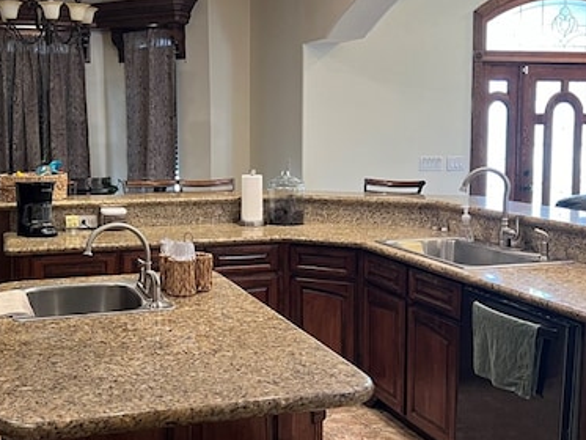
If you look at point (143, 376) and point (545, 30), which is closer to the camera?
point (143, 376)

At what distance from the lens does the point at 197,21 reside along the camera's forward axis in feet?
21.5

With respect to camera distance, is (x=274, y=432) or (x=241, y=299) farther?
(x=241, y=299)

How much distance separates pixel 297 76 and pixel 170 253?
3.37 m

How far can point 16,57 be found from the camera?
660cm

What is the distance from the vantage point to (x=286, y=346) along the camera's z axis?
6.49 feet

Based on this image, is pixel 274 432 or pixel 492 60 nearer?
pixel 274 432

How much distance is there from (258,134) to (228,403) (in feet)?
16.8

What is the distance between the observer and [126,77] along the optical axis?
6.88 m

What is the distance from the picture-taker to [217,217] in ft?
14.7

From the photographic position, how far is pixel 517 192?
654cm

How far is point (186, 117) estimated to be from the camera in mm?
6751

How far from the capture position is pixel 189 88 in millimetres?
6693

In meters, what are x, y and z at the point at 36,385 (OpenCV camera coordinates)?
(-0.58, 0.37, 1.62)

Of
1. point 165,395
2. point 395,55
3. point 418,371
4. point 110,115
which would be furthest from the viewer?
point 110,115

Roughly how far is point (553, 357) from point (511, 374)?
19 centimetres

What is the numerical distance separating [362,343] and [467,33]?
328 cm

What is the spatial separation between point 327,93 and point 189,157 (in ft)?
5.64

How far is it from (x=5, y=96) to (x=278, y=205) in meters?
3.57

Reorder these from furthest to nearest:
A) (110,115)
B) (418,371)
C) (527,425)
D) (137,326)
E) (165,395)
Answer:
(110,115)
(418,371)
(527,425)
(137,326)
(165,395)

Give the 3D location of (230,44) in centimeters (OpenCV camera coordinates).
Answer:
(-57, -159, 661)

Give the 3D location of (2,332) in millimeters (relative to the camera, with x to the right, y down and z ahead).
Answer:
(-830, 322, 2043)

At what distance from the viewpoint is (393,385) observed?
3658 millimetres
